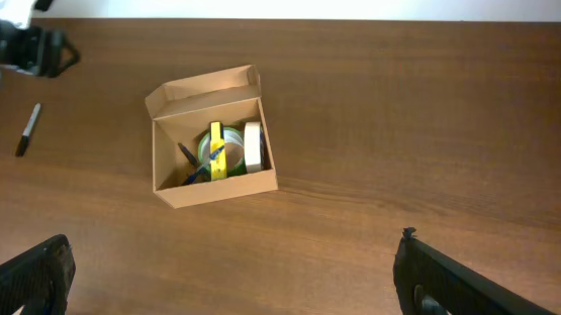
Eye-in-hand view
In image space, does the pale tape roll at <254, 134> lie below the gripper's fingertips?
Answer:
no
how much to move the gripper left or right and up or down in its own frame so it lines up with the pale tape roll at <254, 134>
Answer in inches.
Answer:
right: 1.2 / down: 6.2
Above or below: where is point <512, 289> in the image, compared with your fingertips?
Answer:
below
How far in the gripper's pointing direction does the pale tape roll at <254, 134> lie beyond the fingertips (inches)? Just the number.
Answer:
16.5
